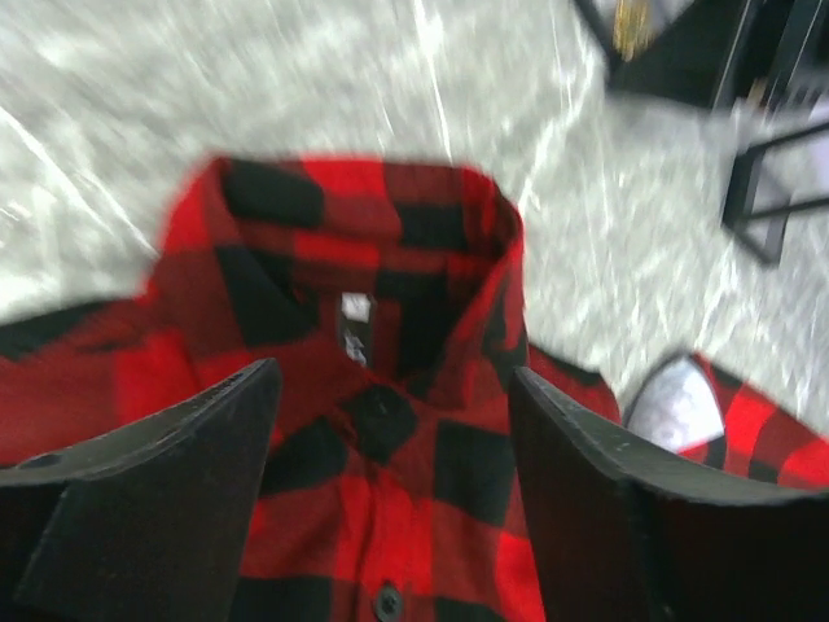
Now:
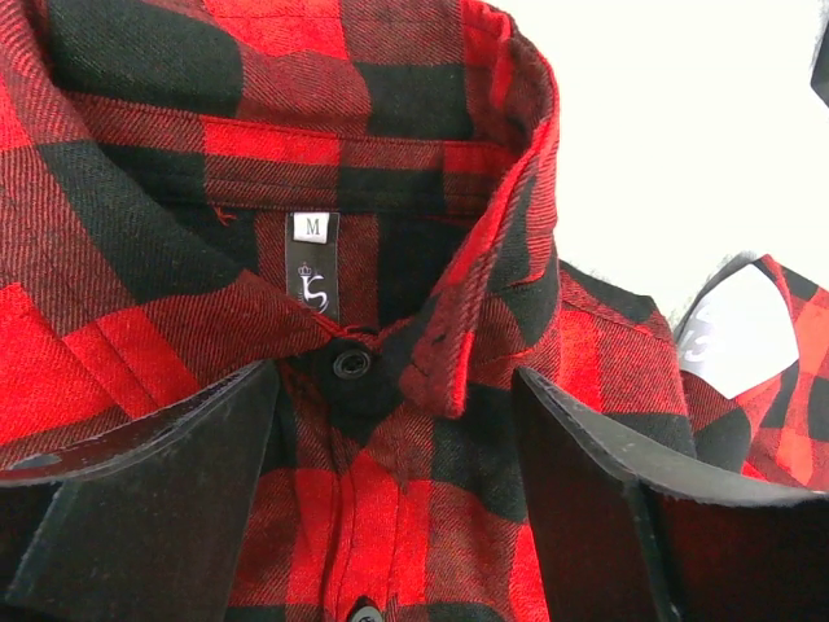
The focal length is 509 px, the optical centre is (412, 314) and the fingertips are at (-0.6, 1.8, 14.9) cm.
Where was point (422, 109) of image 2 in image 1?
[434, 233]
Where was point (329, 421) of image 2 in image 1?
[360, 449]
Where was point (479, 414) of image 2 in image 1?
[468, 448]
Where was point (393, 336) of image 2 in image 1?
[412, 382]
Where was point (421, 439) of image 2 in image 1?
[426, 467]
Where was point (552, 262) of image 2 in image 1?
[522, 337]
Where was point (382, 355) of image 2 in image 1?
[403, 397]
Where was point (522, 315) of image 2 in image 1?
[501, 372]
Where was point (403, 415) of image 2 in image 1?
[414, 447]
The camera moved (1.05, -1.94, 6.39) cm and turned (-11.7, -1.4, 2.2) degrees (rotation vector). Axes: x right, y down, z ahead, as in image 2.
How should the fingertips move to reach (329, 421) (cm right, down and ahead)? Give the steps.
Same point in image 1: (360, 449)
Lens distortion: small
With the camera's turn undone = (360, 449) rotated by (11.7, 1.4, -2.2) degrees = (377, 343)
Parallax in y = 343 - 421 = -78 px
Pixels from centre = 343 - 314 = 29 px
Depth = (focal length * move down - pixels from centre * move ahead) / parallax = (509 * (-1.94) - 29 * 6.39) / (-78) = (-987.46 - 185.31) / (-78) = -1172.77 / (-78) = 15.0 cm
Right of the camera = (x - centre x) * depth / focal length = (329 - 412) * 15.0 / 509 = -2.4 cm
Down from the camera = (y - centre y) * depth / focal length = (421 - 314) * 15.0 / 509 = 3.2 cm
Offset = (right, down, depth) - fingertips = (-2.4, 3.2, 15.0) - (-0.6, 1.8, 14.9) = (-1.8, 1.4, 0.1) cm
Between the fingers? yes
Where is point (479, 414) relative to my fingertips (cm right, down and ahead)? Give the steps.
Same point in image 1: (468, 448)
Lens distortion: small
With the camera's turn undone = (468, 448) rotated by (11.7, 1.4, -2.2) degrees = (482, 339)
Parallax in y = 339 - 414 = -75 px
Pixels from centre = 339 - 314 = 25 px
Depth = (focal length * move down - pixels from centre * move ahead) / parallax = (509 * (-1.94) - 25 * 6.39) / (-75) = (-987.46 - 159.75) / (-75) = -1147.21 / (-75) = 15.3 cm
Right of the camera = (x - centre x) * depth / focal length = (479 - 412) * 15.3 / 509 = 2.0 cm
Down from the camera = (y - centre y) * depth / focal length = (414 - 314) * 15.3 / 509 = 3.0 cm
Offset = (right, down, depth) - fingertips = (2.0, 3.0, 15.3) - (-0.6, 1.8, 14.9) = (2.6, 1.2, 0.4) cm
Between the fingers? maybe
